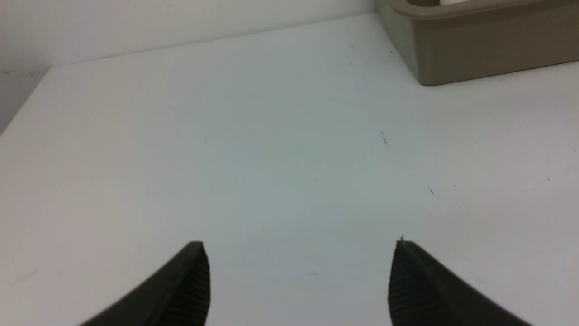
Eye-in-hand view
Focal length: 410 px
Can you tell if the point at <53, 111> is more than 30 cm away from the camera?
yes
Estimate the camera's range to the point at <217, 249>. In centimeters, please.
I'd say 30.1 cm.
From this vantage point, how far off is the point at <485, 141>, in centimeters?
Roughly 34.3 cm.
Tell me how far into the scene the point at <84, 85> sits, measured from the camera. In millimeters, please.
I'd estimate 521 mm.
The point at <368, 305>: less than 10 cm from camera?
no
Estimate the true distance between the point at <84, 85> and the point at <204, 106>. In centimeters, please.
~18.8 cm
